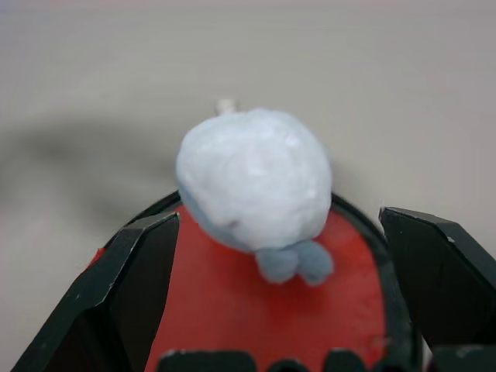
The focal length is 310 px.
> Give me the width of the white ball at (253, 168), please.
~7 centimeters.
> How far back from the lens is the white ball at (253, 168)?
~13 centimeters.
